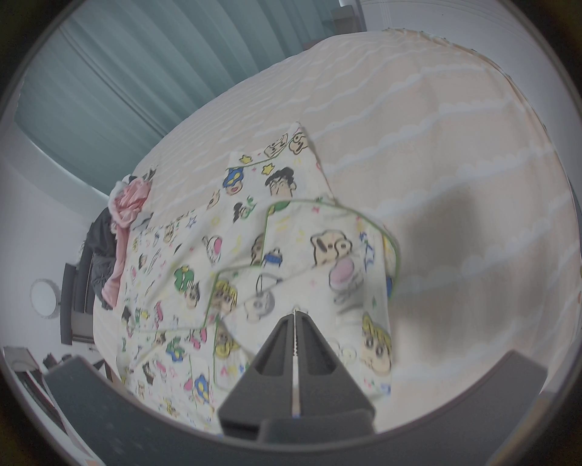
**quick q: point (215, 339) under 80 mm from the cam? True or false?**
false

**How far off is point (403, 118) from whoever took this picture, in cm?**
approx. 13.5 cm

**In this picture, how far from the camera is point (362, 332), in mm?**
approx. 115 mm

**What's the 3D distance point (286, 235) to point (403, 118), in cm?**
approx. 20.0 cm

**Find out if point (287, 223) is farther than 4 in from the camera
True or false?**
true

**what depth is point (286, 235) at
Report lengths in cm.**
approx. 15.6 cm

